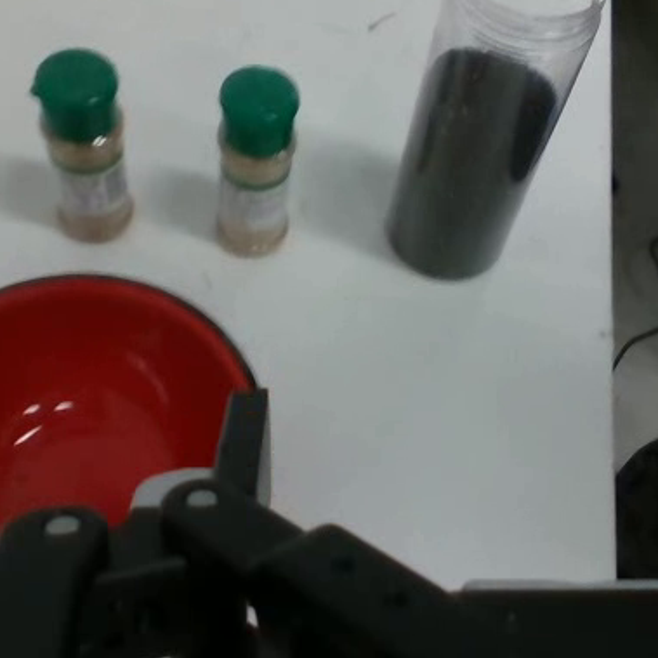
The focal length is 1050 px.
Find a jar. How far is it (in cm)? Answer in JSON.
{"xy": [77, 78], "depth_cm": 45.9}
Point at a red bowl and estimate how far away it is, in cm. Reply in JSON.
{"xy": [58, 391], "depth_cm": 47.0}
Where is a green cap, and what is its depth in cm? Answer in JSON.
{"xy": [257, 96], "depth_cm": 46.3}
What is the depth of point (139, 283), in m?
0.46
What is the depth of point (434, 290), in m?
0.54
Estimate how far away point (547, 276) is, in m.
0.55
